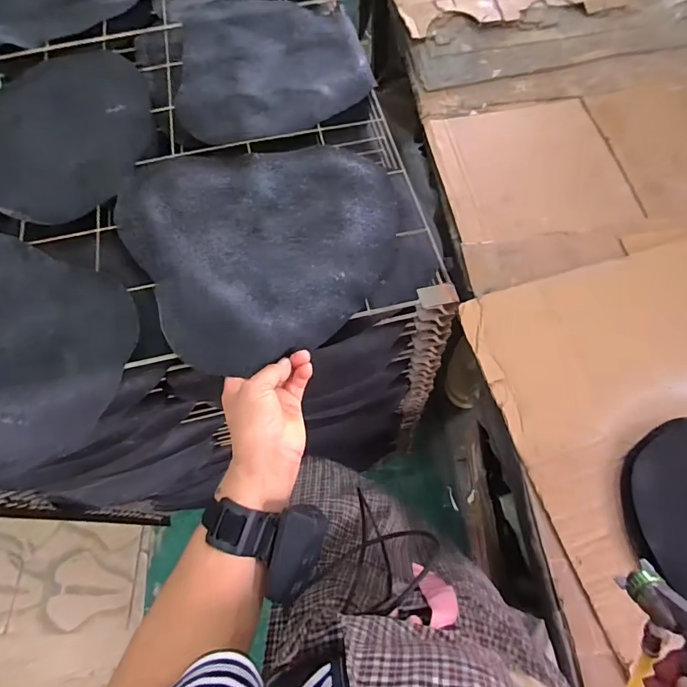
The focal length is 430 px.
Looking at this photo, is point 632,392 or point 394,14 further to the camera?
point 394,14

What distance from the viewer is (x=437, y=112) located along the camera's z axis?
981mm

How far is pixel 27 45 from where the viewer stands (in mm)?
706

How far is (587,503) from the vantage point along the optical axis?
24.79 inches

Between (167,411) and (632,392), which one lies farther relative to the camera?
(632,392)

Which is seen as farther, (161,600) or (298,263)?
(298,263)

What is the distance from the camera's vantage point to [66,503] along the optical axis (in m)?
0.76

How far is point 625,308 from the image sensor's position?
0.74 meters

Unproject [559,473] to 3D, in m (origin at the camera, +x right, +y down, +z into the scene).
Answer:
(0.325, 0.196, 0.650)

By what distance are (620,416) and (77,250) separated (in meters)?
0.80

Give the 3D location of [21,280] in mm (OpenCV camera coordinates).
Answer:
(-374, -73, 502)

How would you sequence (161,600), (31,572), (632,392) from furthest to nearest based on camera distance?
(31,572) → (632,392) → (161,600)

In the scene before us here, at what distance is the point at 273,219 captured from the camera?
53.0 centimetres

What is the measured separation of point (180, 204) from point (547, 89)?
93.7cm

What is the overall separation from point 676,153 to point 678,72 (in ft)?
0.92

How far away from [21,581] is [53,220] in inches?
51.70

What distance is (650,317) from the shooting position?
72.0cm

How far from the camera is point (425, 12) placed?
3.624 feet

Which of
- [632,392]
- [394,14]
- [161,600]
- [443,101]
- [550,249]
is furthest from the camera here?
[394,14]

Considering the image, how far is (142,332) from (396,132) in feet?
5.59

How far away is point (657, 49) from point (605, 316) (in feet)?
2.71

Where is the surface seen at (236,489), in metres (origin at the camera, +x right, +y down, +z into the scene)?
(-0.086, 0.118, 0.349)

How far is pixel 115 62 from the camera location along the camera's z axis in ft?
2.20
